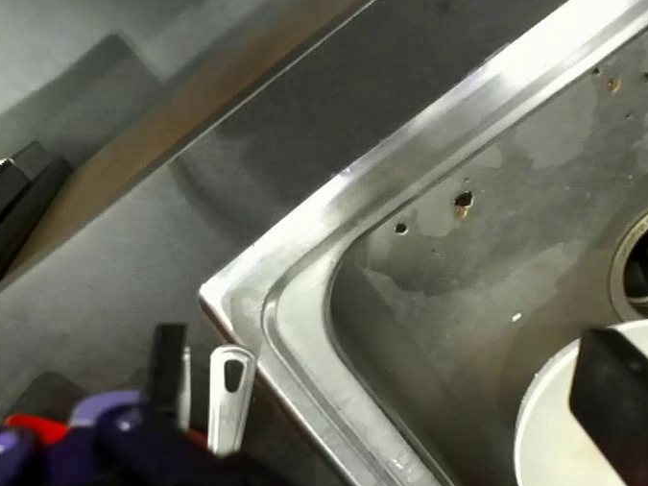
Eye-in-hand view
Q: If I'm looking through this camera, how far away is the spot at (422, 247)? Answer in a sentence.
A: The camera's distance to the spot at (422, 247) comes out to 515 millimetres.
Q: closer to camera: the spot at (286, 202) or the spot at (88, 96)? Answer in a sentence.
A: Of the spot at (88, 96) and the spot at (286, 202), the one nearer the lens is the spot at (286, 202).
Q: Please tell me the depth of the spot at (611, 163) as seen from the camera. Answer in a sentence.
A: Along the camera's viewing axis, the spot at (611, 163) is 528 millimetres out.
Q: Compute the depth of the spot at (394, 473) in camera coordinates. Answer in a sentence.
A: The camera sees the spot at (394, 473) at a depth of 404 millimetres.
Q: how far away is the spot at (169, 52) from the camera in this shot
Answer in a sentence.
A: In camera coordinates, the spot at (169, 52) has a depth of 1167 millimetres.
